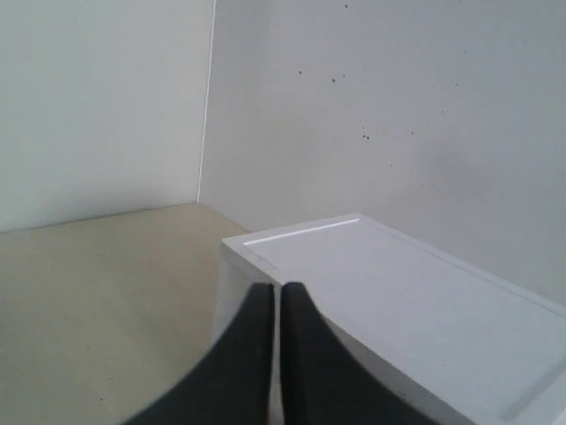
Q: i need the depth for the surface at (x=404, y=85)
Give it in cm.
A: It's 78.8 centimeters away.
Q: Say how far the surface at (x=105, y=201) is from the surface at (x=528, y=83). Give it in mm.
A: Around 938 millimeters.
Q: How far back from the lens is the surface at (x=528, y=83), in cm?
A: 64.6 centimeters or so.
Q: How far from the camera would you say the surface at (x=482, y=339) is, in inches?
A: The surface at (x=482, y=339) sits about 16.5 inches away.
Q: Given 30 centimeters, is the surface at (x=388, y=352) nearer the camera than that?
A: No.
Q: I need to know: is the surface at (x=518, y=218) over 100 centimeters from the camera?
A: No.
